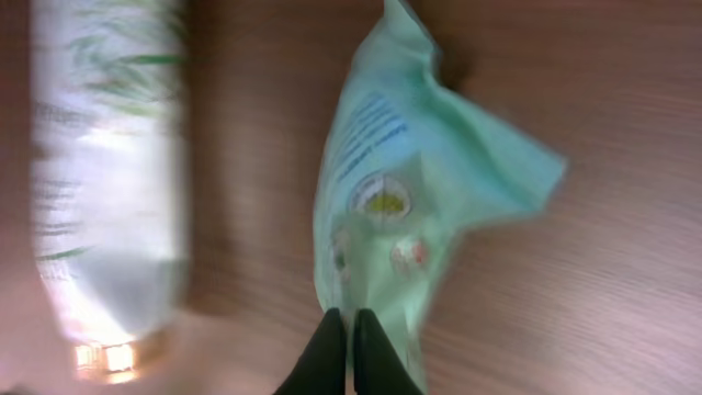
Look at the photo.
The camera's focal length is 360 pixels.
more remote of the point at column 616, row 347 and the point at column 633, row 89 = the point at column 616, row 347
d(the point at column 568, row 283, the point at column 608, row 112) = 2.5 in
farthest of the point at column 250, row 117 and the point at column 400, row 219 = the point at column 250, row 117
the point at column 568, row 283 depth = 5.2 in
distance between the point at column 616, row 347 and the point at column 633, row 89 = 3.8 in
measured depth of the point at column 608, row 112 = 4.2 in
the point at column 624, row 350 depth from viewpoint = 5.2 in
